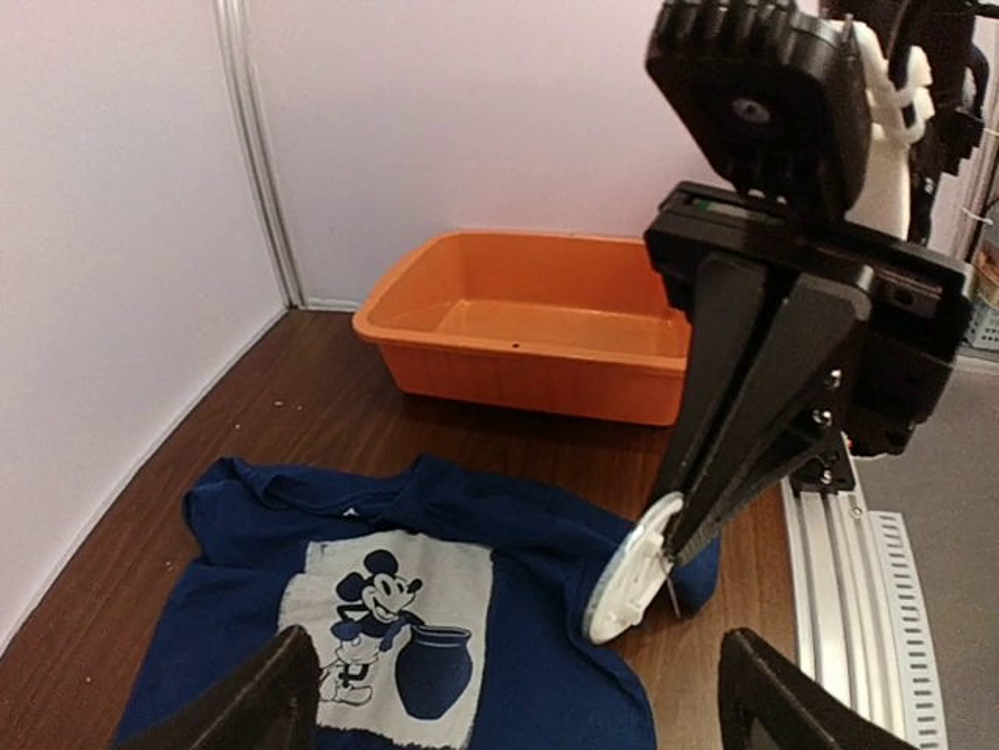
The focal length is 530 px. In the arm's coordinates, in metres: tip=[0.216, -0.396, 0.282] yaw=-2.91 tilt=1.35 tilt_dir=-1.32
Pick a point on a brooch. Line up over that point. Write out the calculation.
Brooch: pixel (628, 572)
Where the gripper would land: below the picture
Error right in the picture ≈ 0.025 m
Error up in the picture ≈ 0.024 m
Picture right, in the arm's axes = (cos(yaw), sin(yaw)) = (cos(-2.91), sin(-2.91)) = (-0.973, -0.230)
Picture up, in the arm's axes = (-sin(yaw), cos(yaw)) = (0.230, -0.973)
Move = error right × picture right + error up × picture up = 0.025 × (-0.973, -0.230) + 0.024 × (0.230, -0.973) = (-0.019, -0.029) m
Goal = tip + move = (0.216, -0.396) + (-0.019, -0.029) = (0.197, -0.425) m
Distance to move = √((-0.019)² + (-0.029)²) = 0.035 m
Lined up before moving (within 0.02 m)? 0.035 ≥ 0.02, so no
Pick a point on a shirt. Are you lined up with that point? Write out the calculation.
Shirt: pixel (515, 539)
Where the gripper would land: below the picture
Error right in the picture ≈ -0.020 m
Error up in the picture ≈ 0.210 m
Picture right, in the arm's axes = (cos(yaw), sin(yaw)) = (cos(-2.91), sin(-2.91)) = (-0.973, -0.230)
Picture up, in the arm's axes = (-sin(yaw), cos(yaw)) = (0.230, -0.973)
Move = error right × picture right + error up × picture up = -0.020 × (-0.973, -0.230) + 0.210 × (0.230, -0.973) = (0.068, -0.200) m
Goal = tip + move = (0.216, -0.396) + (0.068, -0.200) = (0.284, -0.596) m
Distance to move = √(0.068² + (-0.200)²) = 0.211 m
Lined up (within 0.02 m)? 0.211 ≥ 0.02, so no
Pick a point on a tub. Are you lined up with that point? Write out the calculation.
Tub: pixel (515, 367)
Where the gripper would land: below the picture
Error right in the picture ≈ -0.016 m
Error up in the picture ≈ 0.371 m
Picture right, in the arm's axes = (cos(yaw), sin(yaw)) = (cos(-2.91), sin(-2.91)) = (-0.973, -0.230)
Picture up, in the arm's axes = (-sin(yaw), cos(yaw)) = (0.230, -0.973)
Move = error right × picture right + error up × picture up = -0.016 × (-0.973, -0.230) + 0.371 × (0.230, -0.973) = (0.101, -0.357) m
Goal = tip + move = (0.216, -0.396) + (0.101, -0.357) = (0.317, -0.753) m
Distance to move = √(0.101² + (-0.357)²) = 0.371 m
Lined up (within 0.02 m)? 0.371 ≥ 0.02, so no
